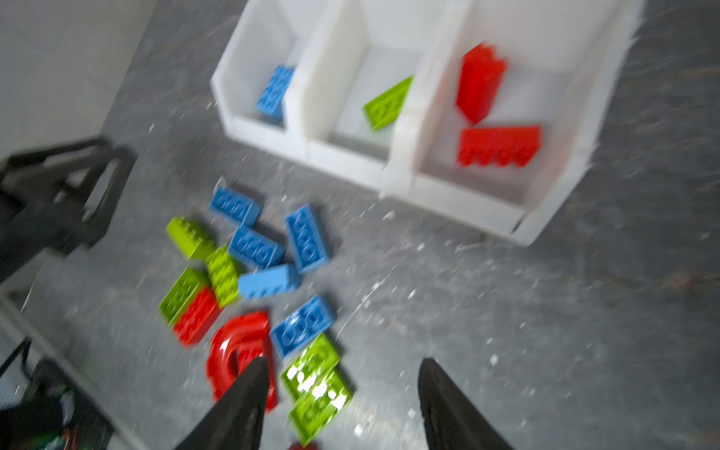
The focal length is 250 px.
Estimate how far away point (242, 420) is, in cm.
6.9
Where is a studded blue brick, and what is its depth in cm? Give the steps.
Location: (271, 100)
Edges: (268, 116), (280, 64)
Span in the image = sqrt((280 - 268)^2 + (116 - 64)^2) = 53 px
True span: about 6.7 cm
Depth = focal length * true span / span in the image = 250 * 6.7 / 53 = 31.6 cm
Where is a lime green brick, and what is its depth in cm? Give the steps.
Location: (196, 246)
Edges: (171, 219), (207, 256)
Span in the image = sqrt((207 - 171)^2 + (256 - 219)^2) = 52 px
True span: about 6.8 cm
Depth = focal length * true span / span in the image = 250 * 6.8 / 52 = 32.7 cm
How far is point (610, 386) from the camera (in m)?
0.196
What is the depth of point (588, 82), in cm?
18.3
